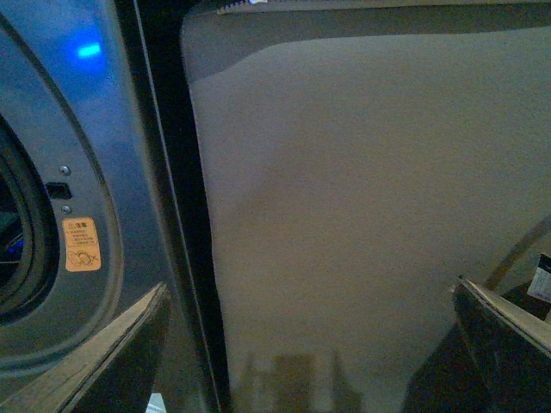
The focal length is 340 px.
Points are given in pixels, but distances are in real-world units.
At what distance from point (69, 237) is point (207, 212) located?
0.128 m

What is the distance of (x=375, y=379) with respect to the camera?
40.1 cm

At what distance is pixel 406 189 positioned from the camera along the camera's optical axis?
0.913ft

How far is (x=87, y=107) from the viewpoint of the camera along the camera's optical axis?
245 millimetres

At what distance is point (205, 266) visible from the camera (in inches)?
14.37

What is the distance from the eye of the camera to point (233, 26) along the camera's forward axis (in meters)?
0.233

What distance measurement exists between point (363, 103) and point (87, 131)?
0.676 feet

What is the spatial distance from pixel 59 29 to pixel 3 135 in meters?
0.106

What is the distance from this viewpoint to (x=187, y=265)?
34.0 cm

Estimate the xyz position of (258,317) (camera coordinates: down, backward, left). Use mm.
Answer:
(117, -374, 19)

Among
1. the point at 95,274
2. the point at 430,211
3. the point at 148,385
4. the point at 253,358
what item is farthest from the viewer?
the point at 253,358

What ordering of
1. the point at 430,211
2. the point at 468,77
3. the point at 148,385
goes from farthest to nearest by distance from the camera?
the point at 430,211, the point at 468,77, the point at 148,385

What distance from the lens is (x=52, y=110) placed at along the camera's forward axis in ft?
0.816

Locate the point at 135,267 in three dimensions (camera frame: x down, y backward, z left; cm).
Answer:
(5.4, -32.3, 13.3)

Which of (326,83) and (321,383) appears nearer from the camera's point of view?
(326,83)

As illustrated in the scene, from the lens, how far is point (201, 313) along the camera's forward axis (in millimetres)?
378

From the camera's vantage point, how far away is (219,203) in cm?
30.6

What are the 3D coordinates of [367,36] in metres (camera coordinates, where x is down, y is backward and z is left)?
(-0.116, -0.227, -0.061)

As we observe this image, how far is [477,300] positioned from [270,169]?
0.209 metres

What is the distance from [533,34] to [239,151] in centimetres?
21.4

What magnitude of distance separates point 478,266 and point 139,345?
0.315m

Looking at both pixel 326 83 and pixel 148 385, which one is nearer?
pixel 148 385

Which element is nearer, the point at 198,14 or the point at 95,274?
the point at 198,14
